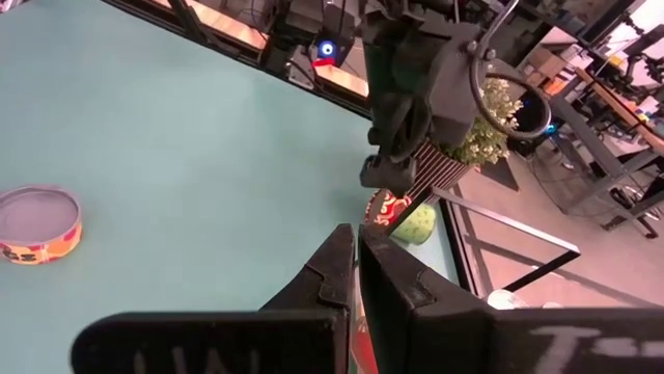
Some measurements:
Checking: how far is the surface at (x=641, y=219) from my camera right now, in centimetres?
Roughly 304 cm
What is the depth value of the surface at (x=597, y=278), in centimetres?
Roughly 223 cm
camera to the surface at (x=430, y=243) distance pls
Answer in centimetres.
Roughly 54 cm
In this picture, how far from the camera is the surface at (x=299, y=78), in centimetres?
Roughly 68 cm
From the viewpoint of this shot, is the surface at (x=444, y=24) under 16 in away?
Yep
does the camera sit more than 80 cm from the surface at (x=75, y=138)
Nope
